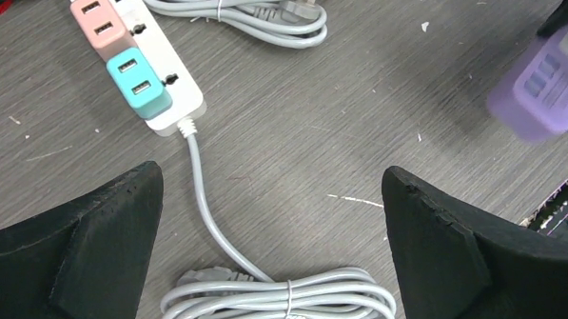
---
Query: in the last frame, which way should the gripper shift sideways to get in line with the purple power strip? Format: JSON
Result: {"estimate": "right"}
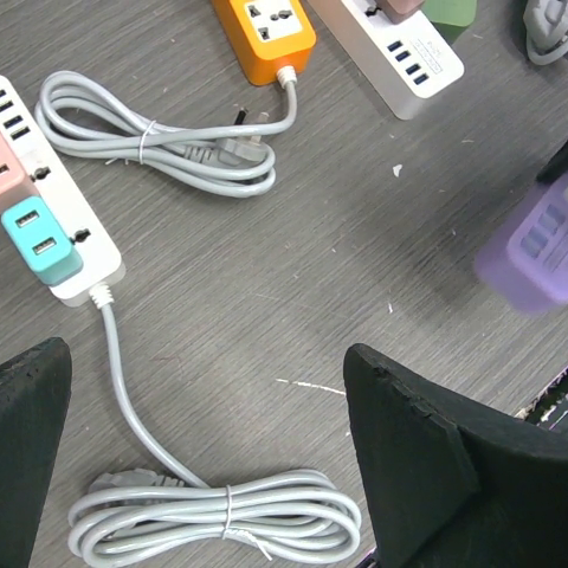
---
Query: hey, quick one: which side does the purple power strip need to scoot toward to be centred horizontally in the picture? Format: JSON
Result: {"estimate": "left"}
